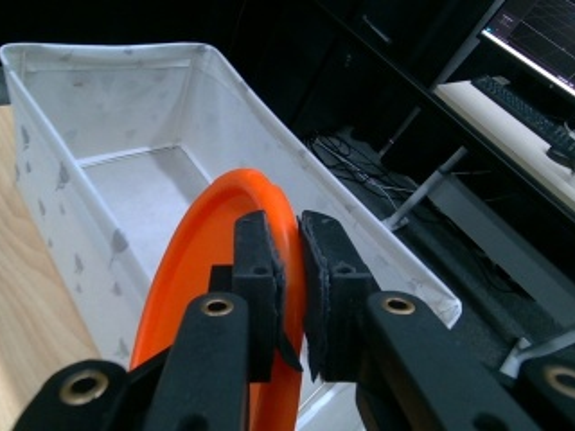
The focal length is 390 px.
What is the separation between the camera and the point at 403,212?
182.4 centimetres

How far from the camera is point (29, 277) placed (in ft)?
1.381

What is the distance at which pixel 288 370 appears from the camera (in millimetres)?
87

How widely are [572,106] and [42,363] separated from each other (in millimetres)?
1728

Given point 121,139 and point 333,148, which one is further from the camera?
point 333,148

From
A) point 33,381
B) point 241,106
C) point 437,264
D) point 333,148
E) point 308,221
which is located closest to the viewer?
point 308,221

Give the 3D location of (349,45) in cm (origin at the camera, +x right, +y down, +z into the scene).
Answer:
(18.7, -51.9, 121.1)

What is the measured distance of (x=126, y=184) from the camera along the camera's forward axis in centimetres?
56.2

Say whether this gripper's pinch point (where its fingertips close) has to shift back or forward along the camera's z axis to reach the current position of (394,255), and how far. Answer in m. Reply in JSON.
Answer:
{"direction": "forward", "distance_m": 0.343}

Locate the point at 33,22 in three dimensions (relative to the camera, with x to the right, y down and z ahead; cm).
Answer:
(-84.8, -64.6, 122.4)

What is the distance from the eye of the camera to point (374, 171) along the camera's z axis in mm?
2181

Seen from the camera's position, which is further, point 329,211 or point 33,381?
point 329,211

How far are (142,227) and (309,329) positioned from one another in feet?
1.598

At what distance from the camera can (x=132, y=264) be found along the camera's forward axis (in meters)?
0.285

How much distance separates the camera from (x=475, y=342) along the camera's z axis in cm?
166.0

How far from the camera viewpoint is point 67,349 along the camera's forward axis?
1.292 feet

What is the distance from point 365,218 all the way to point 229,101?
0.259 meters

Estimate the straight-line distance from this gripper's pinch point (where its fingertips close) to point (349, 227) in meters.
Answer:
0.382

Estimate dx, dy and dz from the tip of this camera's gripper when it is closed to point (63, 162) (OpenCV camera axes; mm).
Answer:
(-189, -52, 204)

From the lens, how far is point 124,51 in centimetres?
46.7

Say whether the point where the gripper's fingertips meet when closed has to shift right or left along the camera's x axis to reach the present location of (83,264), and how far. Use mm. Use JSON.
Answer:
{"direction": "left", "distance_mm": 194}

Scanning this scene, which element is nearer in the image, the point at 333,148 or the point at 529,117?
the point at 529,117

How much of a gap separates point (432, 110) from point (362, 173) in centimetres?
103.9

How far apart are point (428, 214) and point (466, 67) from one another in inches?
29.77

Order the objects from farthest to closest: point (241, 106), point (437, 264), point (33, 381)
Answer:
1. point (437, 264)
2. point (241, 106)
3. point (33, 381)

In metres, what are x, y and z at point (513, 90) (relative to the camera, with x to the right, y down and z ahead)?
(0.800, -0.446, 1.460)

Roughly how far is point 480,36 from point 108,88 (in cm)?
148.2
